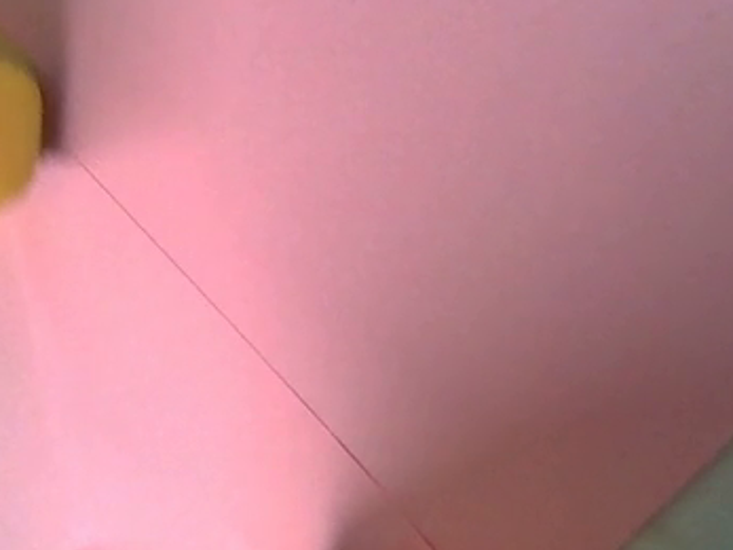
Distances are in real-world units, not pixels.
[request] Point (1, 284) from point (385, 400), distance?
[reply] 65 mm
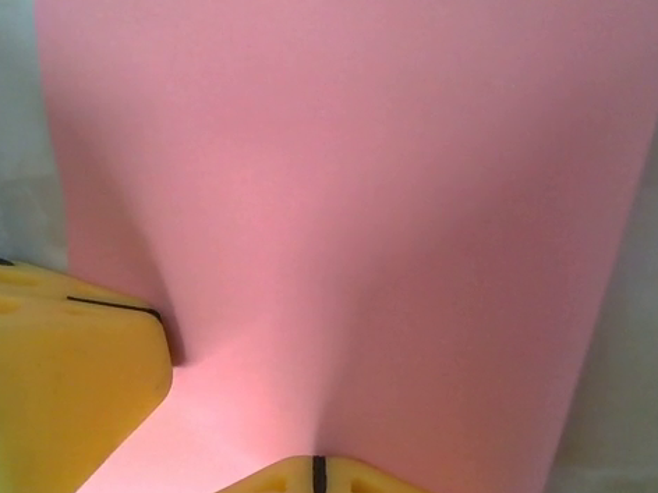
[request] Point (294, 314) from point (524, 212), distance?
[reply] 38 mm
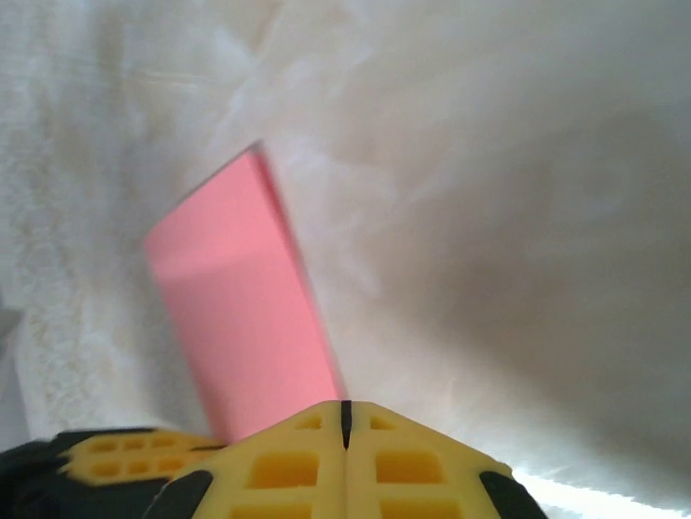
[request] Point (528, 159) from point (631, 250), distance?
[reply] 27 mm
